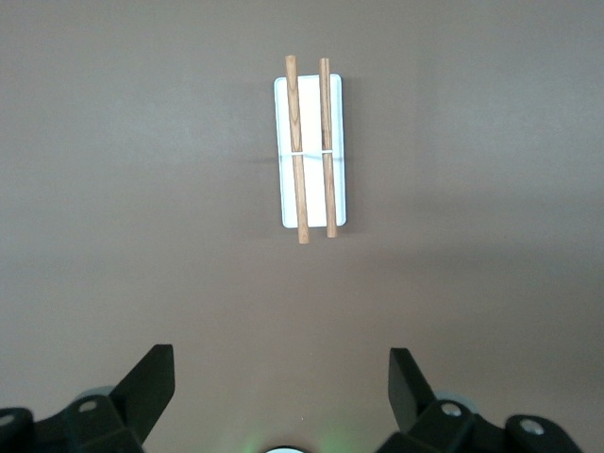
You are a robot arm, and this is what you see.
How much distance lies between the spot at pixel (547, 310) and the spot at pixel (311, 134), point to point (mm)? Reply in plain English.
I'd say 509 mm.
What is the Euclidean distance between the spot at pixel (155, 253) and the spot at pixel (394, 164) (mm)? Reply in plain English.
They're about 437 mm apart.
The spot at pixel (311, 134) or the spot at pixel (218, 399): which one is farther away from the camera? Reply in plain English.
The spot at pixel (218, 399) is deeper.
